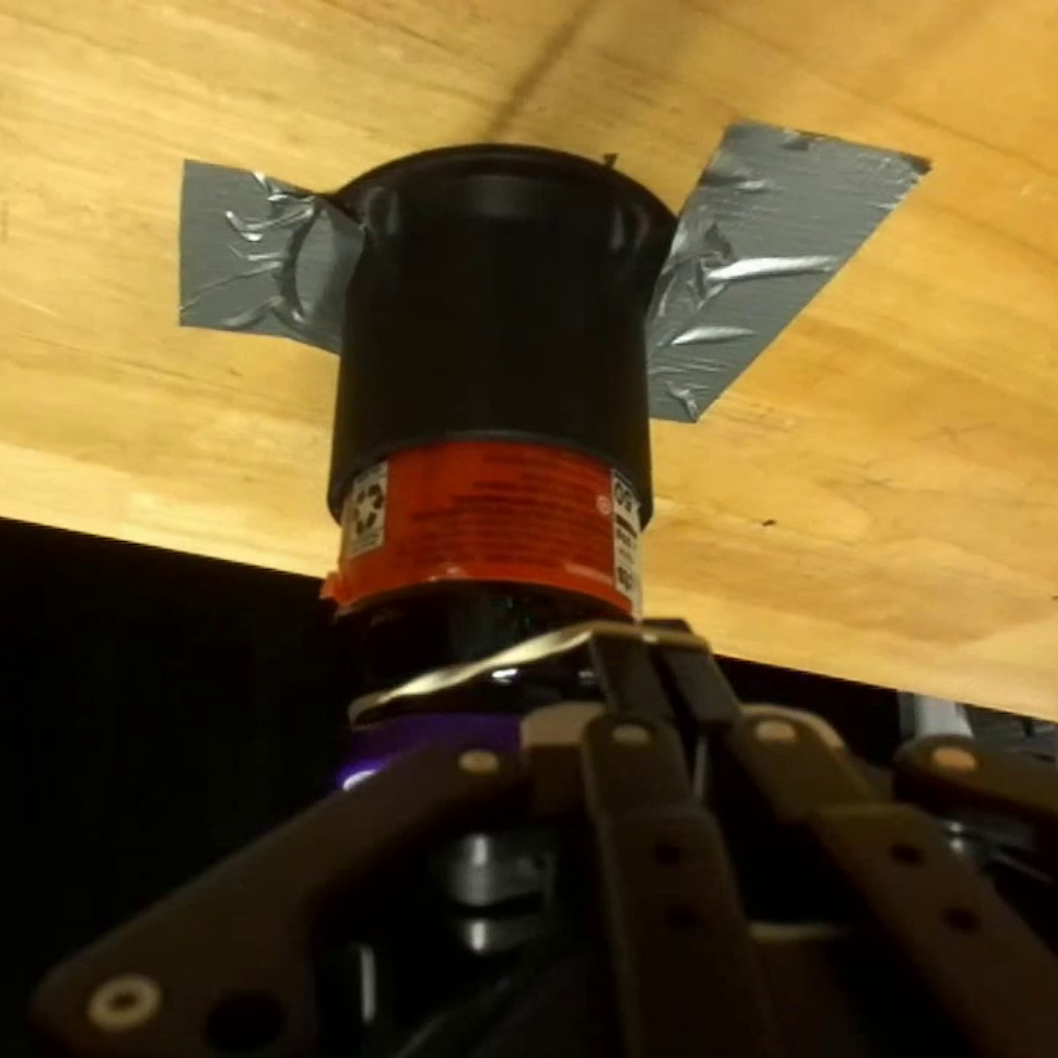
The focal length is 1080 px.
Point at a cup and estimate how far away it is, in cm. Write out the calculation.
Position in the image: (494, 324)
Edges: (340, 330), (645, 332)
Size in the image = √((645 − 340)² + (332 − 330)²) = 305 px
True size ≈ 7.5 cm
Depth = focal length × true size / size in the image = 1080 × 7.5 / 305 = 26.6 cm
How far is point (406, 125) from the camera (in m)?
0.240
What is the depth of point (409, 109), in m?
0.235
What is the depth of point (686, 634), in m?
0.168
